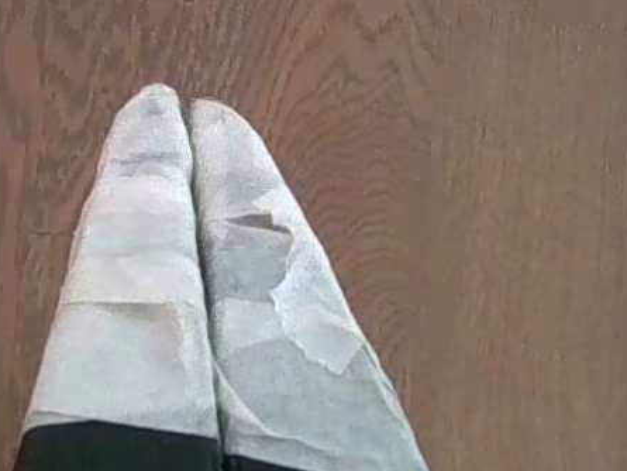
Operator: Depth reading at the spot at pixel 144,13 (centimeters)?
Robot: 61.5 cm
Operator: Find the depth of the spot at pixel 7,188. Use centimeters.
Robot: 58.2 cm
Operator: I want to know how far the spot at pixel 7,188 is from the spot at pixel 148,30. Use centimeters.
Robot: 14.7 cm
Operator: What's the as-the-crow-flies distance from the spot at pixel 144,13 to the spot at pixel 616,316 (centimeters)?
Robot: 39.4 cm
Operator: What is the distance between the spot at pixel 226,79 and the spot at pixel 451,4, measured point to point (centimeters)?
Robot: 17.4 cm
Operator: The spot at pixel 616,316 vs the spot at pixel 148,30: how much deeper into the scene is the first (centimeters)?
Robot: 9.2 cm
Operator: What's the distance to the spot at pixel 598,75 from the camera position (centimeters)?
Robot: 70.9 cm
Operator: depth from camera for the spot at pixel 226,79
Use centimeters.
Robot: 63.0 cm
